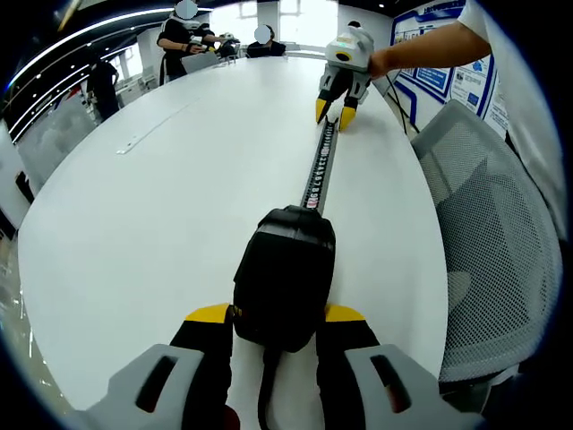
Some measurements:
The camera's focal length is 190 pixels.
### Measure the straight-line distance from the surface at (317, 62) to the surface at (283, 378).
1687 millimetres

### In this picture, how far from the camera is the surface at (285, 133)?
297 millimetres

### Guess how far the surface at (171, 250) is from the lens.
165 millimetres

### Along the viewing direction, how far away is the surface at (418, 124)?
2029 millimetres

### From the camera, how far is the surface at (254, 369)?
108 millimetres

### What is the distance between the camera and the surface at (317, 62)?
1095 millimetres

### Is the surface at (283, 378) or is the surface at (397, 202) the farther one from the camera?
the surface at (397, 202)

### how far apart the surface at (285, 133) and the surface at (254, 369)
318 millimetres

